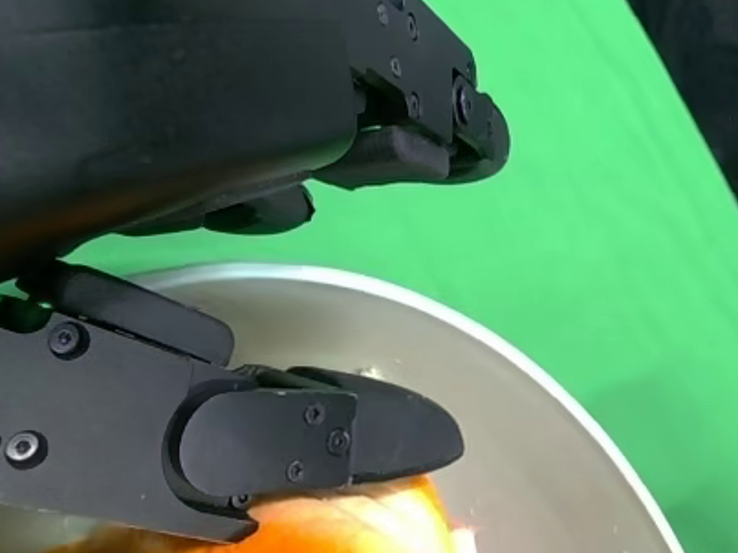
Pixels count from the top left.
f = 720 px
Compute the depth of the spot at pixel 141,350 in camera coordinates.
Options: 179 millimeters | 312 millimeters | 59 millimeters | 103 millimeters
103 millimeters

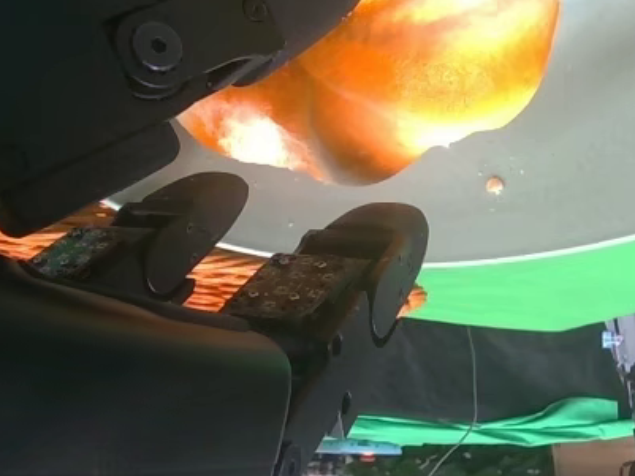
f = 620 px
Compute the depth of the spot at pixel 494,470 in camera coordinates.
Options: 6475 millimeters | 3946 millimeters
3946 millimeters

